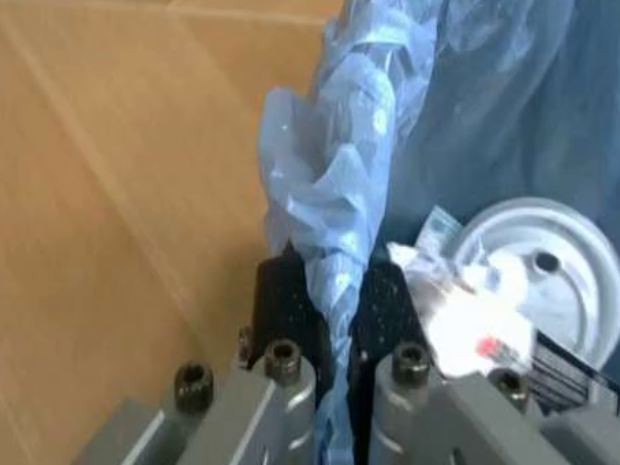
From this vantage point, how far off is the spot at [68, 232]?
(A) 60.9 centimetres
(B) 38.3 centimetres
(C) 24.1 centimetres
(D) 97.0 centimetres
B
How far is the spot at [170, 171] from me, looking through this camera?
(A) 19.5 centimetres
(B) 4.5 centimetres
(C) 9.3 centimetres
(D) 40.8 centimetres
D
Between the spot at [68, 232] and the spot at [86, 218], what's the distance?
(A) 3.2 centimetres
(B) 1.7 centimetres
B
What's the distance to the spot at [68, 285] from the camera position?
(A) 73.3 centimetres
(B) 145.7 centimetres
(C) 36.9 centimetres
C
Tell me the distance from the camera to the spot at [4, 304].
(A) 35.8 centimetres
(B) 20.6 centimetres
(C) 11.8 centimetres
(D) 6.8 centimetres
A
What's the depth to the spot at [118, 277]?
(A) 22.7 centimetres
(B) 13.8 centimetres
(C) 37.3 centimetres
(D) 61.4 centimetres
C
